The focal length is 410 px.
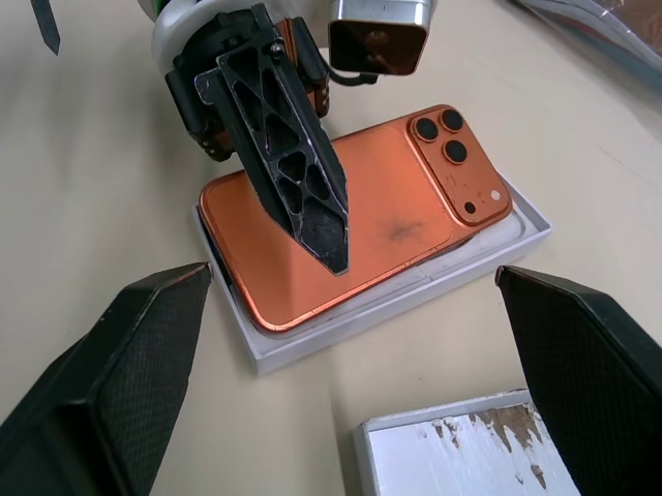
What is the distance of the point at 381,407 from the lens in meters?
0.18

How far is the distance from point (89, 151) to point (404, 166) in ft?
0.63

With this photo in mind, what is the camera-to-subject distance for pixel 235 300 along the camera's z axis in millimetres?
196

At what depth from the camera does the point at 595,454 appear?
66mm

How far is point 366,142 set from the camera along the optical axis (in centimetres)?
23.3

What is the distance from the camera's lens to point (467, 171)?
0.24m

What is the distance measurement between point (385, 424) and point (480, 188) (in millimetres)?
142

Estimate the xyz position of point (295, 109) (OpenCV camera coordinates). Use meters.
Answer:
(-0.010, -0.045, 0.134)

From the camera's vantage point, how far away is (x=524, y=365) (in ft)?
0.29

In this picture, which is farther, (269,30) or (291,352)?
(291,352)

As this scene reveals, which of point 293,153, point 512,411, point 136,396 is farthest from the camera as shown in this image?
point 512,411

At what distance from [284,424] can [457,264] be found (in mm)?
121

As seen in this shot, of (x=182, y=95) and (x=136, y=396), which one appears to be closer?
(x=136, y=396)

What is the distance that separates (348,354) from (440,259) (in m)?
0.07

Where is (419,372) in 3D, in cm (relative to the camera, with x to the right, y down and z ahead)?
(4.4, 5.9, 19.0)

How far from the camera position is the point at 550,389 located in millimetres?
78

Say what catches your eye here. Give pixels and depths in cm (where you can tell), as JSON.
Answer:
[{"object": "shallow white box", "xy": [486, 258], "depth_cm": 22.4}, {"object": "phone", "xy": [357, 222]}]

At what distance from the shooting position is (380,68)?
7.42 inches
